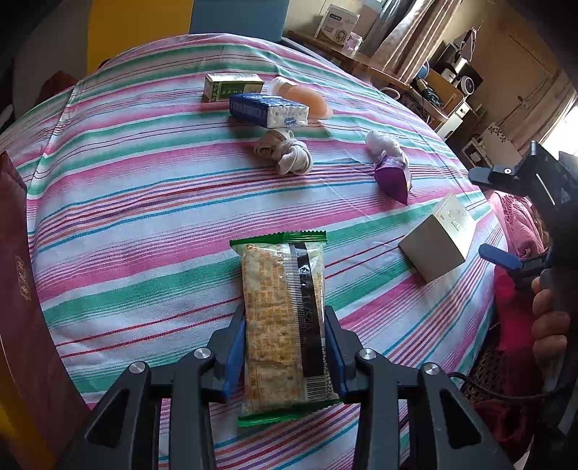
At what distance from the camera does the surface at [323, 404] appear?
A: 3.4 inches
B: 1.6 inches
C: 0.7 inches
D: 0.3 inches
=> A: 3.4 inches
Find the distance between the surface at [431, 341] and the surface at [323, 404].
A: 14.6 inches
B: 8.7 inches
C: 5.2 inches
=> C: 5.2 inches
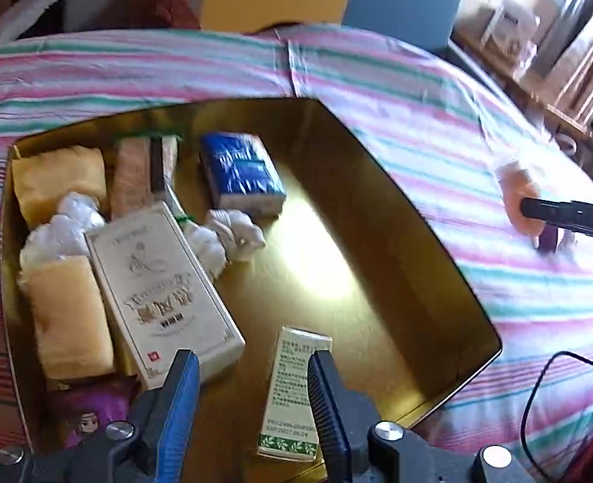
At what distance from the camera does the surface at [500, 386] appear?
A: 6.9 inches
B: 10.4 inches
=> B: 10.4 inches
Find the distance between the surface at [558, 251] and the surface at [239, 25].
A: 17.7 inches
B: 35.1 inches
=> B: 35.1 inches
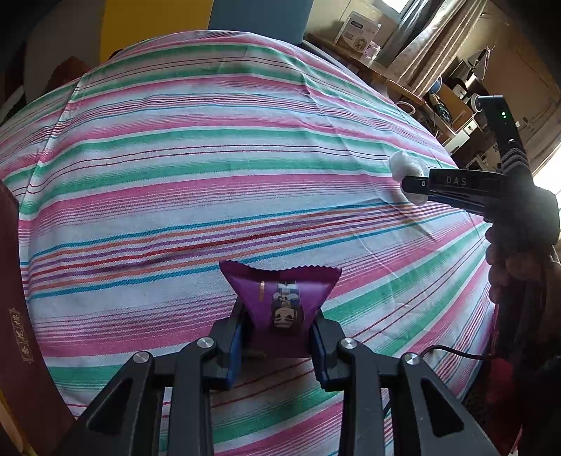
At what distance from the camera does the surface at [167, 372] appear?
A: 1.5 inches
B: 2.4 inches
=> B: 2.4 inches
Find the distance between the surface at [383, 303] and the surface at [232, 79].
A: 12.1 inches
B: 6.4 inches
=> A: 12.1 inches
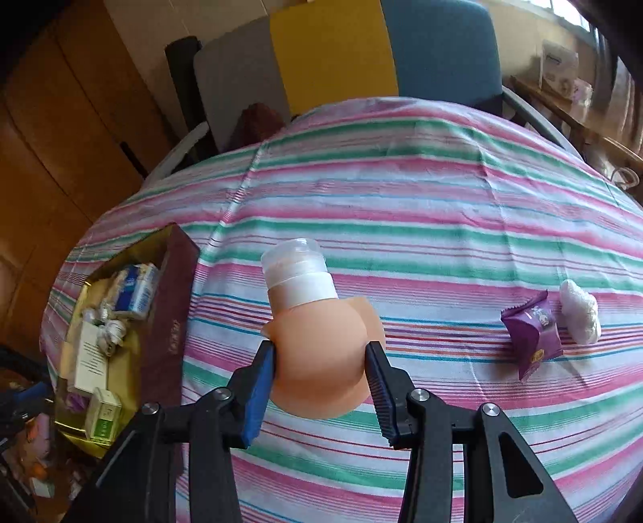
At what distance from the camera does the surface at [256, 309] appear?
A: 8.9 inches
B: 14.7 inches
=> A: 8.9 inches
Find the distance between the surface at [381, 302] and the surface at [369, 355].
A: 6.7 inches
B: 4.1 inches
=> B: 4.1 inches
